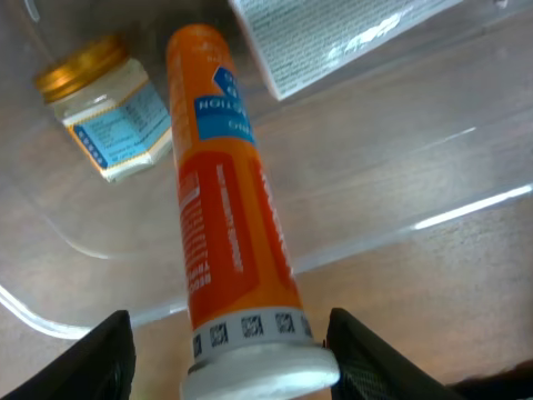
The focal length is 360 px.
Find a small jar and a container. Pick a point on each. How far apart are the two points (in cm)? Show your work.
Small jar: pixel (102, 99), depth ≈ 13.3 cm
Container: pixel (435, 132), depth ≈ 19.6 cm
Difference across the image ≈ 15.9 cm
Depth difference = 19.6 - 13.3 = 6.3 cm
Distance = sqrt(difference across the image^2 + depth difference^2) = sqrt(15.9^2 + 6.3^2) = 17.1 cm
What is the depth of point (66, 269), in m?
0.23
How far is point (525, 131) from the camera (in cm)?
19.9
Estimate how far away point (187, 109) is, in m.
0.12
